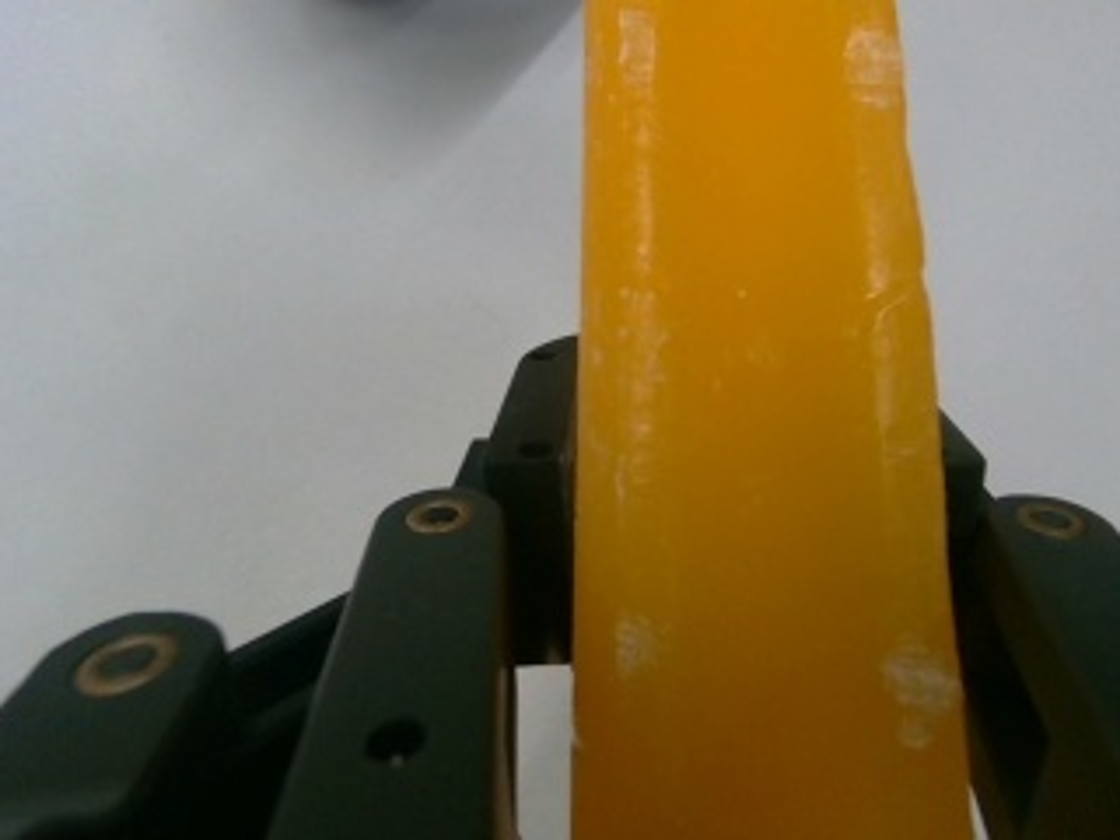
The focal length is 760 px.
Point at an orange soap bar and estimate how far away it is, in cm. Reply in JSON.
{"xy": [768, 673], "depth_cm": 6.8}
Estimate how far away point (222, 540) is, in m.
0.170
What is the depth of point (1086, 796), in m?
0.055
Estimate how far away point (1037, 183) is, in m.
0.208
